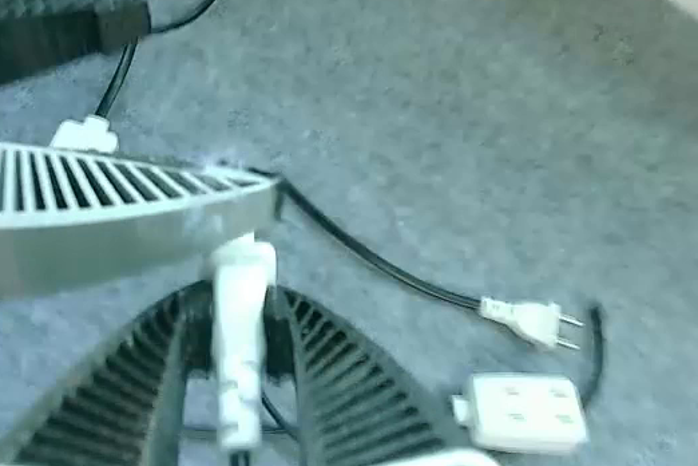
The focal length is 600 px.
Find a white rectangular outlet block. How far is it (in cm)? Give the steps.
Pixel: (516, 411)
Edge pixels: (518, 451), (521, 374)
Size in the image = √((521 − 518)² + (451 − 374)²) = 77 px
Actual size ≈ 3.3 cm
Depth = focal length × actual size ÷ size in the image = 600 × 3.3 ÷ 77 = 25.7 cm
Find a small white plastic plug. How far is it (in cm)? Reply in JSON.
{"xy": [238, 354], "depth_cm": 11.4}
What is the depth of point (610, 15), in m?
0.408
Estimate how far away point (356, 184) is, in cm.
32.4
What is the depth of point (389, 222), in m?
0.319
